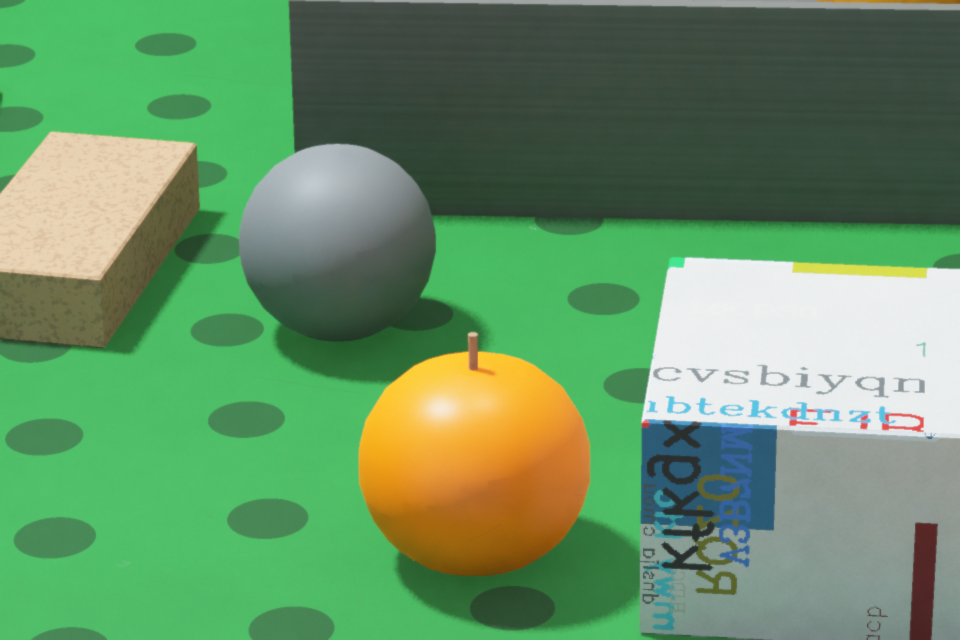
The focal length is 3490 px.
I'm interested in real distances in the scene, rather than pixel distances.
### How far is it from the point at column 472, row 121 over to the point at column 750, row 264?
7.5 in.

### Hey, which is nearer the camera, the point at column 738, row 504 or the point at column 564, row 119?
The point at column 738, row 504.

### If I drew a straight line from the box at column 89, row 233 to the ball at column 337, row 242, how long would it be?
3.7 in.

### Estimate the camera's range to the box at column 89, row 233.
42.7 in.

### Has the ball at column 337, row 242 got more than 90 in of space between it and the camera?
No.

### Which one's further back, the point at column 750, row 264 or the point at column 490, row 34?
The point at column 490, row 34.

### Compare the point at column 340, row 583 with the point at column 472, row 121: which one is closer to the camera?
The point at column 340, row 583.

